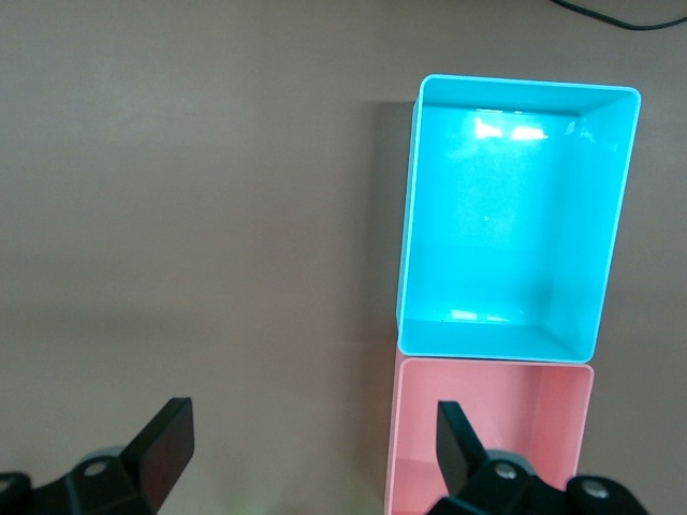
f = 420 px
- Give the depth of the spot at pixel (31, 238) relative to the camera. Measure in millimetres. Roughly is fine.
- roughly 571 millimetres
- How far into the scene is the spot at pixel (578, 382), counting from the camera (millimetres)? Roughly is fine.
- roughly 534 millimetres
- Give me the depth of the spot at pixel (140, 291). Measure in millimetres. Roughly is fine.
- roughly 586 millimetres
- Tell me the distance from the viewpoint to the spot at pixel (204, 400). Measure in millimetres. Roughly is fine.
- roughly 620 millimetres
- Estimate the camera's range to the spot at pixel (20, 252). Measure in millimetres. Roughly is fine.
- roughly 575 millimetres
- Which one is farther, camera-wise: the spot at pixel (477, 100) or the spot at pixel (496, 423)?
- the spot at pixel (496, 423)
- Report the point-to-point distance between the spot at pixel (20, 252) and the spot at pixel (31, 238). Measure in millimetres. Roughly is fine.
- roughly 26 millimetres
